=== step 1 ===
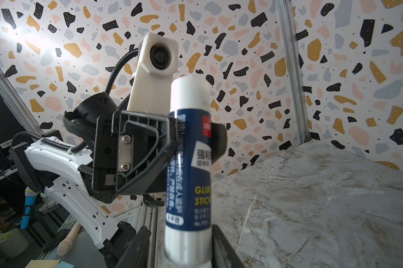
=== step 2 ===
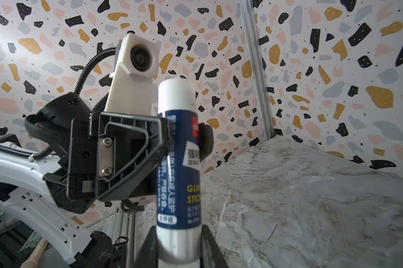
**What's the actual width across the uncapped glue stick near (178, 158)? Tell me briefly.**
Approximately 2.2 centimetres.

